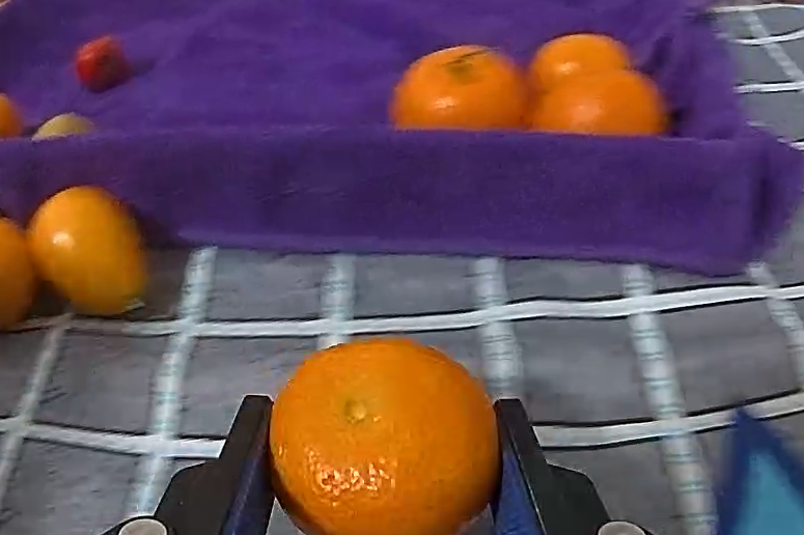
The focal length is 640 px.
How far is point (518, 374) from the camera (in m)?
0.154
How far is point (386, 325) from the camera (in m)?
0.170
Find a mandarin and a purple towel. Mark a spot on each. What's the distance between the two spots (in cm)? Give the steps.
Mandarin: at (382, 447), depth ≈ 9.5 cm
Purple towel: at (309, 46), depth ≈ 27.3 cm
Gap across the image ≈ 12.7 cm
Depth gap = 27.3 - 9.5 = 17.8 cm
Distance = sqrt(gap across the image^2 + depth gap^2) = sqrt(12.7^2 + 17.8^2) = 21.9 cm
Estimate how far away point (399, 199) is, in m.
0.176
